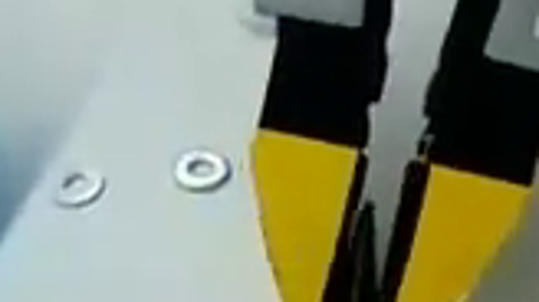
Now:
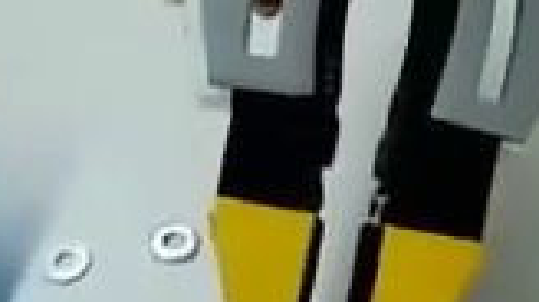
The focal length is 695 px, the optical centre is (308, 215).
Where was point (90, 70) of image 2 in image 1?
out of view
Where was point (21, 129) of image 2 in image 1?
[38, 51]
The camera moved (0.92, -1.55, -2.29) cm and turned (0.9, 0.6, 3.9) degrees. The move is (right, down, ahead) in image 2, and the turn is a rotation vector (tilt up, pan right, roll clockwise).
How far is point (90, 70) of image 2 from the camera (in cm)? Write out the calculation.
Match in image 1: out of view, so can't triangulate
Estimated depth ≈ 28.8 cm
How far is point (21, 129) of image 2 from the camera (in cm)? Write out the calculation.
Match in image 1: (38, 51)
Lens distortion: too large to triangulate
Estimated depth ≈ 26.0 cm
